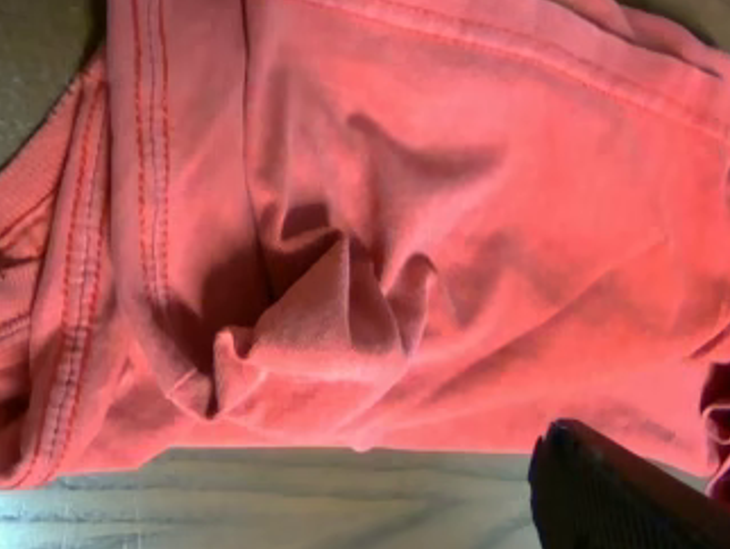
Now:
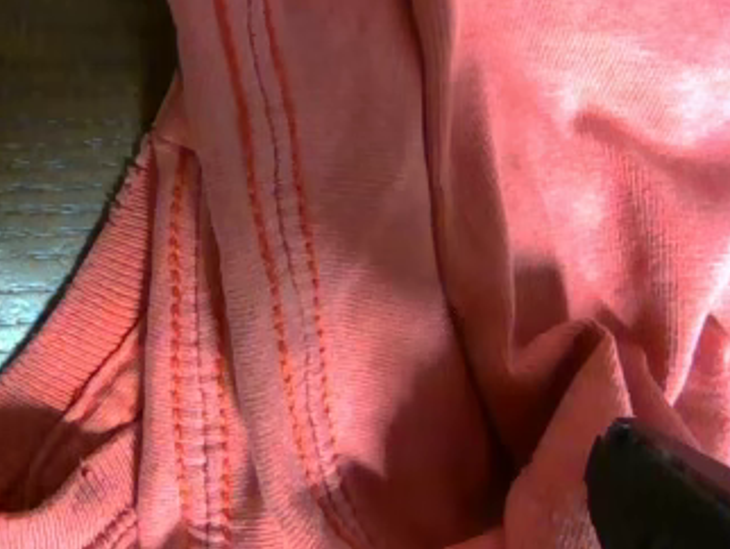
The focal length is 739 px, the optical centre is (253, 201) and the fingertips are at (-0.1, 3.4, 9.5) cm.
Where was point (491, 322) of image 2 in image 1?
[272, 218]
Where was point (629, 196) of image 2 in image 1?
[377, 169]
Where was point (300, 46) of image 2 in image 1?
[176, 30]
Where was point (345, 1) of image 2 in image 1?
[206, 10]
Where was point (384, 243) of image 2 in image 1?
[211, 152]
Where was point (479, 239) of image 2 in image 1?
[271, 167]
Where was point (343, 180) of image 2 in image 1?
[191, 110]
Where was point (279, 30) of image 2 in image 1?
[166, 19]
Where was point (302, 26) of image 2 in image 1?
[179, 19]
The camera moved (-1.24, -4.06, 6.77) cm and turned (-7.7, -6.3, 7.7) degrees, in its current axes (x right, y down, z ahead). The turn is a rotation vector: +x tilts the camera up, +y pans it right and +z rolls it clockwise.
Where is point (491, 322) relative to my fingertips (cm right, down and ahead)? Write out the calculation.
Match in image 1: (272, 218)
Lens distortion: small
Corrected for the turn = (272, 218) rotated by (7.7, 6.3, -7.7) degrees = (350, 110)
Disparity in y = 110 − 322 = -212 px
Pixels from centre = 110 − 201 = -91 px
Depth = (focal length × move down − pixels from centre × move ahead) ÷ disparity = (739 × (-4.06) − (-91) × 6.77) ÷ (-212) = (-3000.34 − (-616.07)) ÷ (-212) = -2384.27 ÷ (-212) = 11.2 cm
Right of the camera = (x − centre x) × depth ÷ focal length = (491 − 253) × 11.2 ÷ 739 = 3.6 cm
Down from the camera = (y − centre y) × depth ÷ focal length = (322 − 201) × 11.2 ÷ 739 = 1.8 cm
Offset = (right, down, depth) − fingertips = (3.6, 1.8, 11.2) − (-0.1, 3.4, 9.5) = (3.7, -1.6, 1.7) cm
Between the fingers? no
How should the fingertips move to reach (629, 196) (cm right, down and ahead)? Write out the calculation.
Match in image 1: (377, 169)
Lens distortion: small
Corrected for the turn = (377, 169) rotated by (7.7, 6.3, -7.7) degrees = (453, 44)
Disparity in x = 453 − 629 = -176 px
Pixels from centre = 453 − 253 = 200 px
Depth = (focal length × move right − pixels from centre × move ahead) ÷ disparity = (739 × (-1.24) − 200 × 6.77) ÷ (-176) = (-916.36 − 1354) ÷ (-176) = -2270.36 ÷ (-176) = 12.9 cm
Right of the camera = (x − centre x) × depth ÷ focal length = (629 − 253) × 12.9 ÷ 739 = 6.6 cm
Down from the camera = (y − centre y) × depth ÷ focal length = (196 − 201) × 12.9 ÷ 739 = -0.1 cm
Offset = (right, down, depth) − fingertips = (6.6, -0.1, 12.9) − (-0.1, 3.4, 9.5) = (6.7, -3.5, 3.4) cm
Between the fingers? no
